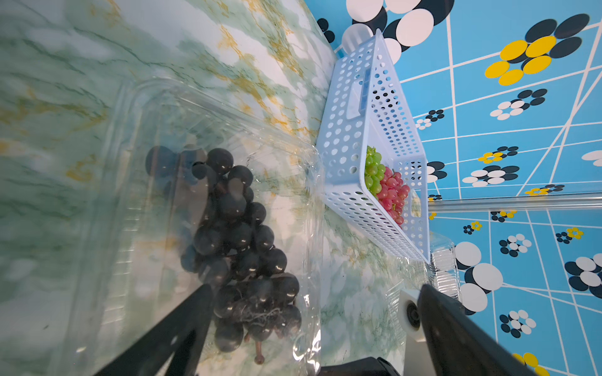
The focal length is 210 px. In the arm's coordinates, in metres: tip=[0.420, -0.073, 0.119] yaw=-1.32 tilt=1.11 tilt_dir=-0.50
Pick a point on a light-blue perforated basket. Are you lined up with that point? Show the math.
Light-blue perforated basket: pixel (345, 136)
Where the gripper would land if lowered vertically: (218, 276)
Offset right in the picture ≈ 0.132 m
Offset up in the picture ≈ 0.132 m
Picture right, in the arm's axes = (cos(yaw), sin(yaw)) = (cos(-1.32), sin(-1.32)) = (0.248, -0.969)
Picture up, in the arm's axes = (-sin(yaw), cos(yaw)) = (0.969, 0.248)
Move = offset right × picture right + offset up × picture up = 0.132 × (0.248, -0.969) + 0.132 × (0.969, 0.248) = (0.161, -0.095) m
Goal = tip + move = (0.420, -0.073) + (0.161, -0.095) = (0.581, -0.168) m
Distance to move = √(0.161² + (-0.095)²) = 0.187 m
Lined up (within 0.02 m)? 0.187 ≥ 0.02, so no
